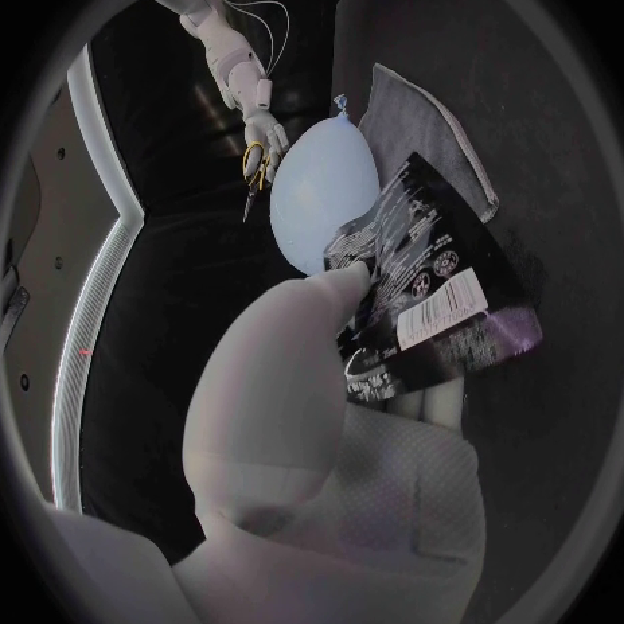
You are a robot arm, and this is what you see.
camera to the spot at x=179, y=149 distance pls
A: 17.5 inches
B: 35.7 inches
B

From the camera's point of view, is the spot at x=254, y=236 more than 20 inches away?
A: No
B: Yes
B

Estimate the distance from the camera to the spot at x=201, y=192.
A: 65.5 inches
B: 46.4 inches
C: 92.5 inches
B

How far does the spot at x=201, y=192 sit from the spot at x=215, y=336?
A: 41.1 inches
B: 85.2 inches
A

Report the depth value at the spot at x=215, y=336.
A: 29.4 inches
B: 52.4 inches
A

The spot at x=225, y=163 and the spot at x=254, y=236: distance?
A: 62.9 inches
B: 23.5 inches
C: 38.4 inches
B

